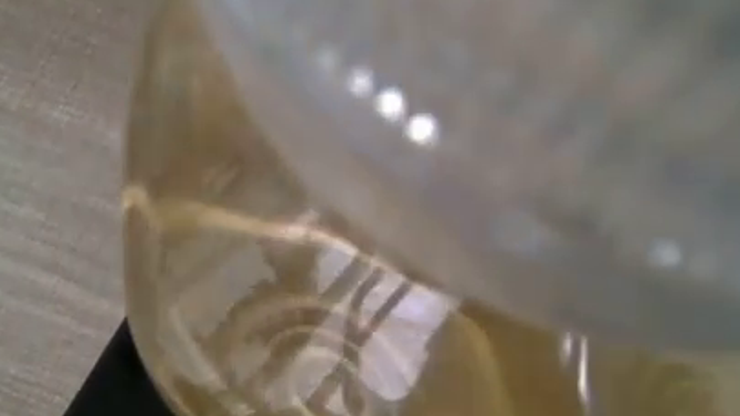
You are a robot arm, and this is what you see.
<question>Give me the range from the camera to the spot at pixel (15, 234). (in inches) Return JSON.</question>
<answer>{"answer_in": 6.8}</answer>
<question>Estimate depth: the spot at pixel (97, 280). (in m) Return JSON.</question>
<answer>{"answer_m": 0.173}</answer>
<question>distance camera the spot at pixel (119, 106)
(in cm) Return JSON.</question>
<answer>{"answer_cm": 19.5}</answer>
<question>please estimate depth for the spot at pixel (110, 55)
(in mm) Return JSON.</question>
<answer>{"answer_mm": 202}</answer>
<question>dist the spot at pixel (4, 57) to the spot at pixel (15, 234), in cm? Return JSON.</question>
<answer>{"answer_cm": 6.4}</answer>
